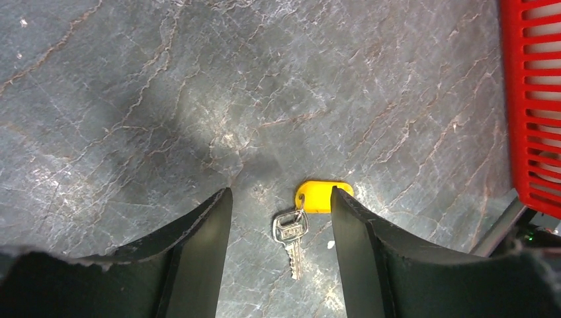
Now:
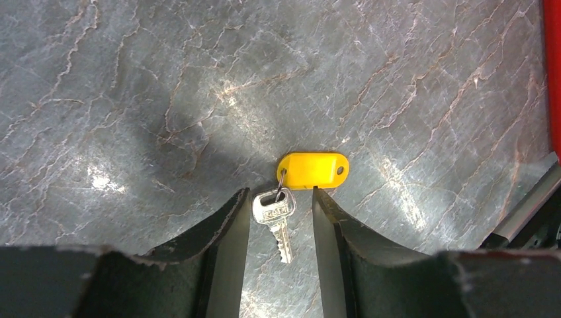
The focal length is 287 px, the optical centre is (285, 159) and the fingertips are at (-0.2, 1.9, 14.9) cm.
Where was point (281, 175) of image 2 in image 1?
[299, 200]
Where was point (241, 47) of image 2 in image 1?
[276, 90]
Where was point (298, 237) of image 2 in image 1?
[307, 256]
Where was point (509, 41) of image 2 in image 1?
[479, 95]
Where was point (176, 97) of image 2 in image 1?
[221, 129]
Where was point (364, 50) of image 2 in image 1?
[370, 97]
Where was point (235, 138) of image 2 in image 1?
[264, 166]
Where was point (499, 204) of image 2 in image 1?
[471, 232]
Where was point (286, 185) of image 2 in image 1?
[302, 208]
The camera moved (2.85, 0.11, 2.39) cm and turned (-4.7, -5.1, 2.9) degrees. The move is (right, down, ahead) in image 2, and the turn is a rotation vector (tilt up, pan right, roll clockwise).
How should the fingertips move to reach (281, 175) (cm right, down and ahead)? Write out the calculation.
In image 1: (299, 200)
Lens distortion: small
With the camera's turn undone = (299, 200) rotated by (4.7, 5.1, -2.9) degrees = (326, 175)
Shift in x = 326 − 281 = 45 px
Pixels from centre = 326 − 285 = 41 px
Depth = (focal length × move right − pixels from centre × move ahead) / shift = (287 × 2.85 − 41 × 2.39) / 45 = (817.95 − 97.99) / 45 = 719.96 / 45 = 16.0 cm
Right of the camera = (x − centre x) × depth / focal length = (281 − 285) × 16.0 / 287 = -0.2 cm
Down from the camera = (y − centre y) × depth / focal length = (175 − 159) × 16.0 / 287 = 0.9 cm
Offset = (right, down, depth) − fingertips = (-0.2, 0.9, 16.0) − (-0.2, 1.9, 14.9) = (0.0, -1.0, 1.1) cm
Between the fingers? maybe
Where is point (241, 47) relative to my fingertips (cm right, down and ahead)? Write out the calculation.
In image 1: (276, 90)
Lens distortion: small
With the camera's turn undone = (276, 90) rotated by (4.7, 5.1, -2.9) degrees = (297, 64)
Shift in x = 297 − 241 = 56 px
Pixels from centre = 297 − 285 = 12 px
Depth = (focal length × move right − pixels from centre × move ahead) / shift = (287 × 2.85 − 12 × 2.39) / 56 = (817.95 − 28.68) / 56 = 789.27 / 56 = 14.1 cm
Right of the camera = (x − centre x) × depth / focal length = (241 − 285) × 14.1 / 287 = -2.2 cm
Down from the camera = (y − centre y) × depth / focal length = (47 − 159) × 14.1 / 287 = -5.5 cm
Offset = (right, down, depth) − fingertips = (-2.2, -5.5, 14.1) − (-0.2, 1.9, 14.9) = (-2.0, -7.4, -0.8) cm
Between the fingers? no
